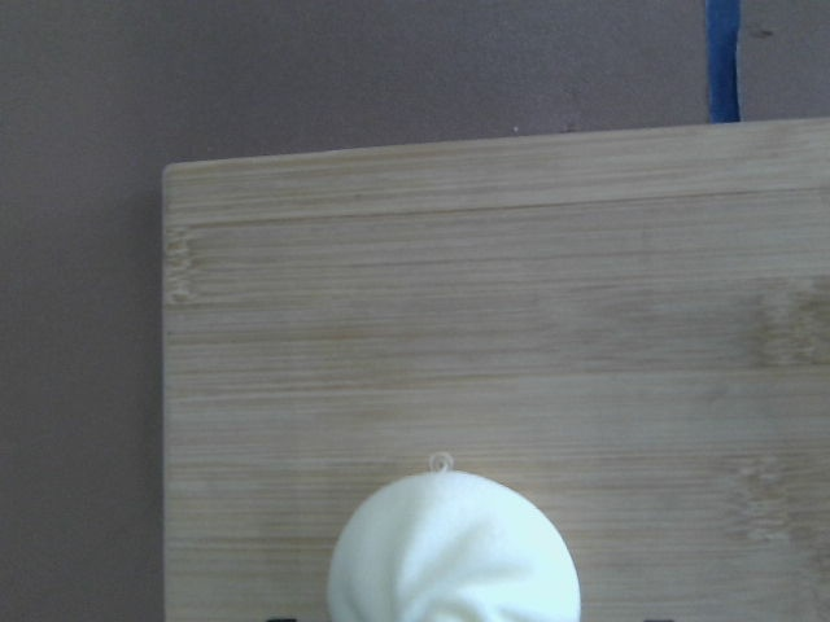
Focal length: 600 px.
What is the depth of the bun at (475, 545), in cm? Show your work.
Real size ≈ 5.3 cm
Edge pixels: (336, 545), (566, 545)
Apparent size = 566 - 336 = 230 px
Distance from the camera = focal length * real size / apparent size = 600 * 5.3 / 230 = 13.8 cm
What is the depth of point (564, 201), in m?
0.16
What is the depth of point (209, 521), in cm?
16.5
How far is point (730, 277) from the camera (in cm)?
15.6
